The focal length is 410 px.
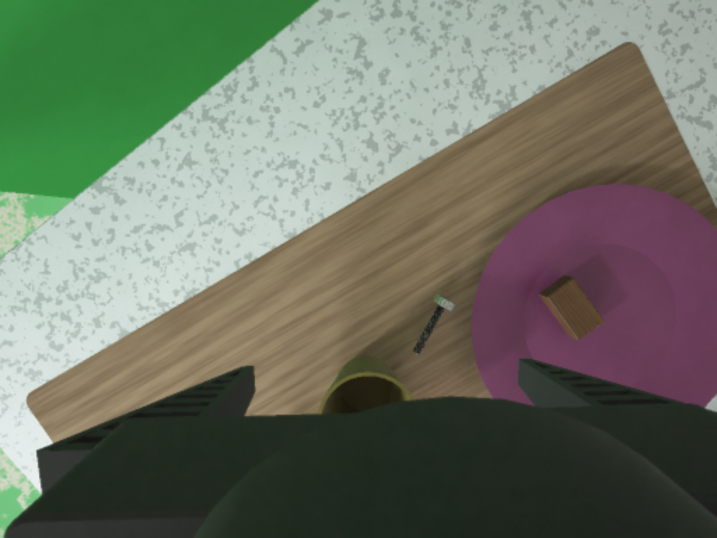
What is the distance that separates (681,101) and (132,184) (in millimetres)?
500

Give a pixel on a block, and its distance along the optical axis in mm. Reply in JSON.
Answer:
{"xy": [572, 307], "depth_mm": 364}

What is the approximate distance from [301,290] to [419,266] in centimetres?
11.2

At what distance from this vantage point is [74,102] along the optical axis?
59.1cm

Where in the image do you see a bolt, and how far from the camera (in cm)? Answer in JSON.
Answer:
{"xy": [433, 321], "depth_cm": 37.5}

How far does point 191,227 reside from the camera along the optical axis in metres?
0.378

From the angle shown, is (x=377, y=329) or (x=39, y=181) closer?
(x=377, y=329)

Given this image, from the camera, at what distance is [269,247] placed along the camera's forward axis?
0.380 m

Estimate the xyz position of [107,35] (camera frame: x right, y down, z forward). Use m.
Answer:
(-0.321, -0.298, 0.525)

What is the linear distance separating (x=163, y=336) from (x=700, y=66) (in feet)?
1.793

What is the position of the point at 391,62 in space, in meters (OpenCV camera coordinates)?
(0.029, -0.183, 0.364)

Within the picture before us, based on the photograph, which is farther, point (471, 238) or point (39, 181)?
point (39, 181)

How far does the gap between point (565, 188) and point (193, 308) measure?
0.360 meters

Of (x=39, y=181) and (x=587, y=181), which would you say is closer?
(x=587, y=181)

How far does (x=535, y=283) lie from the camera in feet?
1.247

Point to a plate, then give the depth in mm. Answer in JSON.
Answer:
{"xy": [628, 279], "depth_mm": 380}

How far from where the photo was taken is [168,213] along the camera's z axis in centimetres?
37.7

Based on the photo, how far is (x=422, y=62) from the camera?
364mm

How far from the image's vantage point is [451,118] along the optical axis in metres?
0.369

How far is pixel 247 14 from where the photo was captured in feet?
2.221
